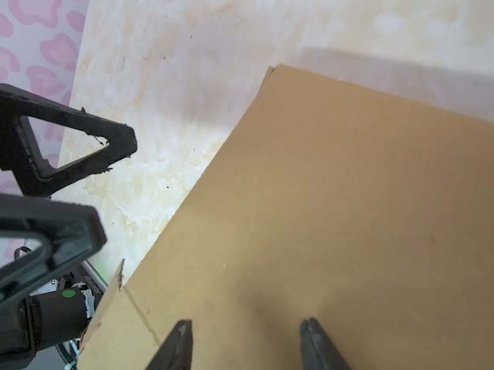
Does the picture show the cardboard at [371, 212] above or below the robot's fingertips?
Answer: above
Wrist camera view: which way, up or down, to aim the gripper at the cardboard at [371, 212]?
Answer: up
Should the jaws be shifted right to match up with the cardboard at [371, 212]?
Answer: yes
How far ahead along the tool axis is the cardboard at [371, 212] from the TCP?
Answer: 2.9cm
